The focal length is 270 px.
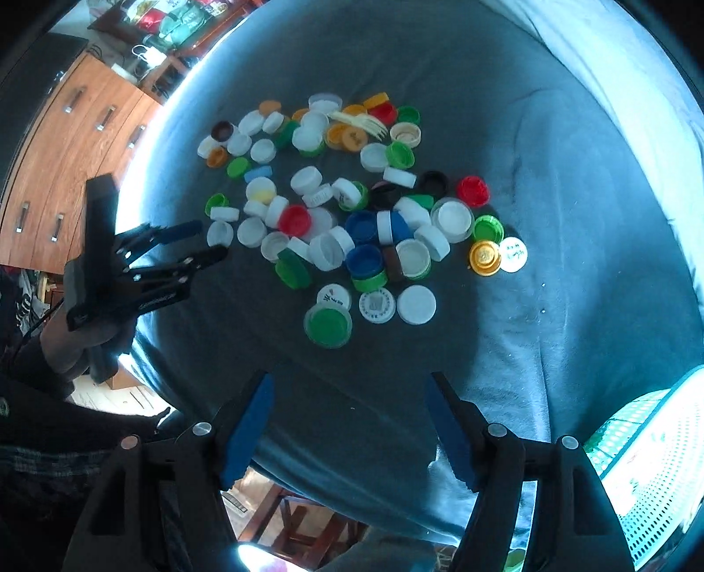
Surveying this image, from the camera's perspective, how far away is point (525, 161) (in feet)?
0.66

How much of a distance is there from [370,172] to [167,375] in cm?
31.6

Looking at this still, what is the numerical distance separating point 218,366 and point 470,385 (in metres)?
0.23

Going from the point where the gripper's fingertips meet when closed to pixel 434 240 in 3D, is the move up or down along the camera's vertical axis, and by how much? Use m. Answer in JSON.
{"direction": "up", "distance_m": 0.086}

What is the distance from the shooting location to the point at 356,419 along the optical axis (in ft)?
0.71

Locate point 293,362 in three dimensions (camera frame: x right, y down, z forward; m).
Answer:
(-0.048, 0.051, 0.230)

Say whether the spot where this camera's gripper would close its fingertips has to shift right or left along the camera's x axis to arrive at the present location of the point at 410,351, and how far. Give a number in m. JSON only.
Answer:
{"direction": "right", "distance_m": 0.048}

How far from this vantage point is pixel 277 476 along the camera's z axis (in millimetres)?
233

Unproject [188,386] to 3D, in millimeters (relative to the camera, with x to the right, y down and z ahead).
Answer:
(-180, 92, 259)

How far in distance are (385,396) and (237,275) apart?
0.18 m

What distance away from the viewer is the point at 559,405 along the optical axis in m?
0.18

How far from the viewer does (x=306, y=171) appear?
231 millimetres

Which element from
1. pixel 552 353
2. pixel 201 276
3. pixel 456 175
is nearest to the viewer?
pixel 552 353

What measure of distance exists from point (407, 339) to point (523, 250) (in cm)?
12.7

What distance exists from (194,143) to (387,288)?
13.67 inches

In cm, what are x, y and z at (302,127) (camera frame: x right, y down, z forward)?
(-4.8, -18.3, 23.5)

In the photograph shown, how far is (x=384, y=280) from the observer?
21.1 cm

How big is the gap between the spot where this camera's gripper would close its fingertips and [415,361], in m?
0.09

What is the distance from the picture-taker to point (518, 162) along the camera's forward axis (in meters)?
0.20

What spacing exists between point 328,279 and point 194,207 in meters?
0.20

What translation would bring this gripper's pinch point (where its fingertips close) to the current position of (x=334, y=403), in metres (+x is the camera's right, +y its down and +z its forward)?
(-0.013, 0.048, 0.091)

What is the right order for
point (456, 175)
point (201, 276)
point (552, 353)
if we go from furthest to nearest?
point (201, 276) > point (456, 175) > point (552, 353)

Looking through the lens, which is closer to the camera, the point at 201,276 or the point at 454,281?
the point at 454,281

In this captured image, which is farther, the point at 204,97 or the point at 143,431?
the point at 204,97

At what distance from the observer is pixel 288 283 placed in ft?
0.75

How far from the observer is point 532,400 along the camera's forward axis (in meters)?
0.18

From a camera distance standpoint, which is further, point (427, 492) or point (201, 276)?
point (201, 276)
